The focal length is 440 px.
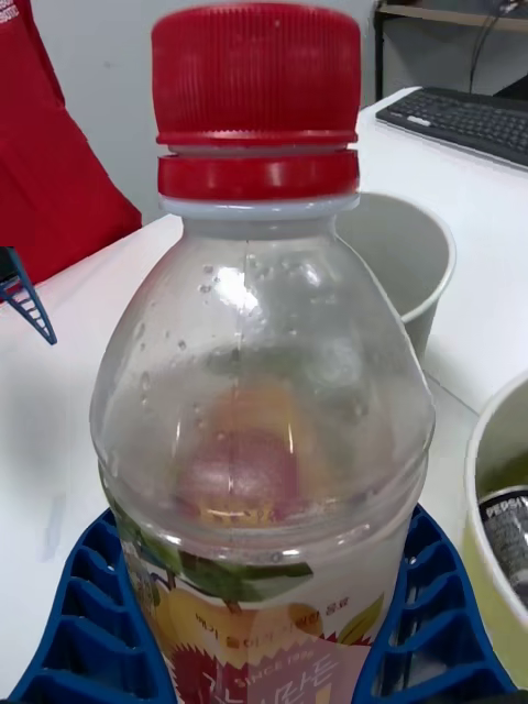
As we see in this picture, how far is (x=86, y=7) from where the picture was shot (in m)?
1.25

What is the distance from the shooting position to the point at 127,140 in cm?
150.6

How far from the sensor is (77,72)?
4.343ft

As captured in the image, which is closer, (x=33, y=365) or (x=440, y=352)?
(x=440, y=352)

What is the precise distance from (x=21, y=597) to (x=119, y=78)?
1495 mm

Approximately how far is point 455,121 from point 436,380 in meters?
0.64

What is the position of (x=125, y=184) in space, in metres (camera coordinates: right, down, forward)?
(-0.494, -0.635, 1.594)

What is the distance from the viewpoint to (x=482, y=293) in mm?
612

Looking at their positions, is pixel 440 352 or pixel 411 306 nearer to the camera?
pixel 411 306

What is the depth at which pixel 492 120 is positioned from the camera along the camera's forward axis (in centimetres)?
85.0

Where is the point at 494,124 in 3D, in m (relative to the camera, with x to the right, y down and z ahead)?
(0.462, -0.454, 0.839)

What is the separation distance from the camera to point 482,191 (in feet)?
2.46

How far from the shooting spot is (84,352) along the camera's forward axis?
71.2cm

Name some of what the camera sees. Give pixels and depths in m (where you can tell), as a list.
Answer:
- keyboard (472,117): 0.876 m
- green bin (482,482)
- can (507,539): 0.285 m
- bottle (264,374)
- gray bin (405,264): 0.462 m

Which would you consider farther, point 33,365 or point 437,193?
point 437,193

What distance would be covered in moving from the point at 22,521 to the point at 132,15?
57.94 inches

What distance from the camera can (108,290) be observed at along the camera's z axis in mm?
802

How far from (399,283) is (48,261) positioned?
2.291 ft
